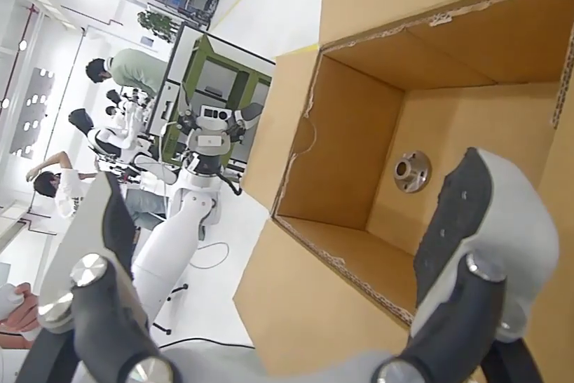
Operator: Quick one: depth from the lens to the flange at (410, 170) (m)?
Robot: I'd say 0.422 m.
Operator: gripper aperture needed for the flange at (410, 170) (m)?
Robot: It's about 0.049 m across.
